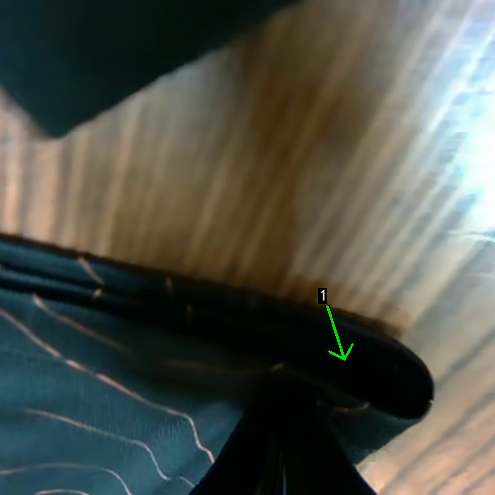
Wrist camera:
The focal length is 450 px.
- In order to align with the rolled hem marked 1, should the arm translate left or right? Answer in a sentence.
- Relative to my fingers, the rolled hem marked 1 is on my right.
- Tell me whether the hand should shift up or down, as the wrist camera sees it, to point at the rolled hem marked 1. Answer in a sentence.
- In the wrist camera image, pointing straight at the rolled hem marked 1 requires the gripper to move up.
